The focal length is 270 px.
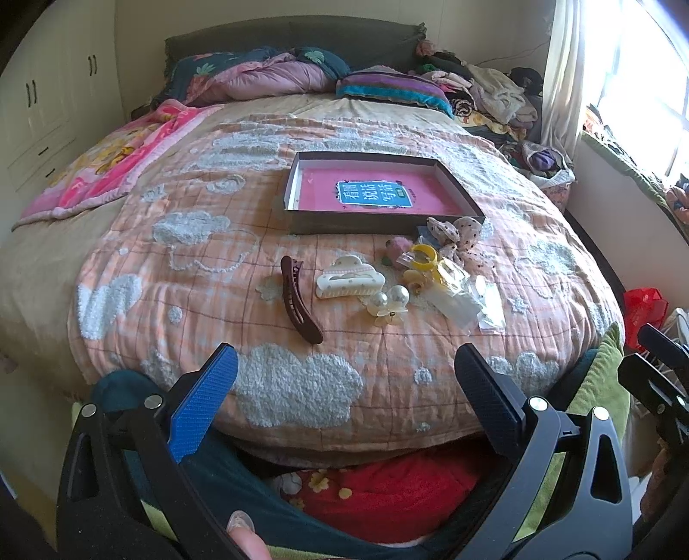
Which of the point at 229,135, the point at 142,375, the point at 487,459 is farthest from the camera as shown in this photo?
the point at 229,135

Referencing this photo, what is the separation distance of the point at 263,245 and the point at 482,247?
0.330 meters

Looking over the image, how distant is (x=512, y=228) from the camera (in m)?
0.421

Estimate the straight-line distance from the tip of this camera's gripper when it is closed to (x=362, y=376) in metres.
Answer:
0.141

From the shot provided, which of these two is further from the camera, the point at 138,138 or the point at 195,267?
the point at 138,138

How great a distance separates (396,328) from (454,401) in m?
0.108

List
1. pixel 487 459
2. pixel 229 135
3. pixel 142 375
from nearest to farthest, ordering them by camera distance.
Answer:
pixel 142 375
pixel 487 459
pixel 229 135

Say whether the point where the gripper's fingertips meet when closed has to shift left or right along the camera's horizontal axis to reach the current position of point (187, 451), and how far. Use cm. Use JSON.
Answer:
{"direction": "left", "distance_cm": 5.0}

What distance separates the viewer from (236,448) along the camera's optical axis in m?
0.274

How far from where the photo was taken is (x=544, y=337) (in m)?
0.281

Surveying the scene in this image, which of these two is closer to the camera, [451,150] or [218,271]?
[218,271]

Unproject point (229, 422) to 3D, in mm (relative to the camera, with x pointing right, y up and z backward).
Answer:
(-123, -160, -235)

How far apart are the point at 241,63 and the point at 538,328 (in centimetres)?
156.0

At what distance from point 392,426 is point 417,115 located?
119.1cm

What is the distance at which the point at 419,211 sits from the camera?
423 mm

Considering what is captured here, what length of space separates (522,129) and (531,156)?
0.395m

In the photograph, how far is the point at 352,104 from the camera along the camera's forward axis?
3.351 ft

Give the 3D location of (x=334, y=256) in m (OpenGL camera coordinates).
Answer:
(-0.012, 0.022, -0.338)

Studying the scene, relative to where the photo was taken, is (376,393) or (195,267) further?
(195,267)

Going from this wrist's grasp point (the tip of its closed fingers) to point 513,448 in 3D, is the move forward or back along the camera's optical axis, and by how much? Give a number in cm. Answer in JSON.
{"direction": "back", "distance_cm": 7.5}

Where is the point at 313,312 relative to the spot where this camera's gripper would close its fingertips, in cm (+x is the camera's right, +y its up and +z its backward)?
(-3.3, -0.6, -15.7)

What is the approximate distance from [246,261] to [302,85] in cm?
130.1

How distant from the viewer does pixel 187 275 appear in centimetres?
30.2

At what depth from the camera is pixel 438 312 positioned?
0.977 ft

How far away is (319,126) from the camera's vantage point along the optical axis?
2.332 feet

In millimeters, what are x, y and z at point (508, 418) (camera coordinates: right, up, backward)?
(51, -45, -62)

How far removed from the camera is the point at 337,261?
300mm
